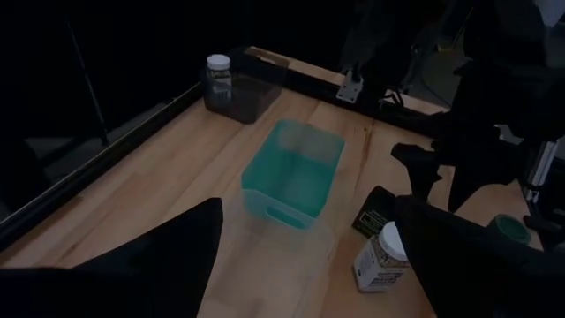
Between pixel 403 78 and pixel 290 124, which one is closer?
pixel 290 124

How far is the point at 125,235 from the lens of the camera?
1.294 ft

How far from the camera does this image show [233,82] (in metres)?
0.732

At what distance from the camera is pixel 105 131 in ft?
5.459

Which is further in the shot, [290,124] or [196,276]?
[290,124]

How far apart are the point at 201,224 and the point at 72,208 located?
0.434 metres

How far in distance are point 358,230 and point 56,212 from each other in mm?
449

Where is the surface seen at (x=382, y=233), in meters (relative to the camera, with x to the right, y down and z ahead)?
(0.115, 0.084, 0.334)

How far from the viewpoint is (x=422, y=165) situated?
1.256ft

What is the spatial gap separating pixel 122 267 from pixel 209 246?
0.122 ft

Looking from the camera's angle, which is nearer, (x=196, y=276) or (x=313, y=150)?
(x=196, y=276)

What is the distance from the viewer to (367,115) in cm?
71.9

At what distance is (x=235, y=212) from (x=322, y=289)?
0.564ft

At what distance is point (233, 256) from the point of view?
15.66 inches

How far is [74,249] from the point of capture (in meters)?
0.369

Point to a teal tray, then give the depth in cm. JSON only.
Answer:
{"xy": [296, 172], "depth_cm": 53.5}

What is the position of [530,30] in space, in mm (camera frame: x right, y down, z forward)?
(290, -155, 334)

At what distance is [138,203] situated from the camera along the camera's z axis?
0.435 m
